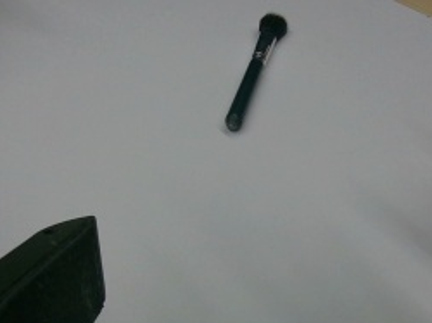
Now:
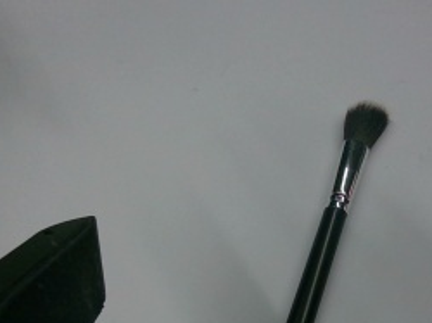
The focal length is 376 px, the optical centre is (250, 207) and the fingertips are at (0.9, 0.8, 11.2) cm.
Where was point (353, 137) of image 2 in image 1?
[266, 27]
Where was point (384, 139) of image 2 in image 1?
[286, 37]
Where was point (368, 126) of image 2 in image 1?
[276, 25]
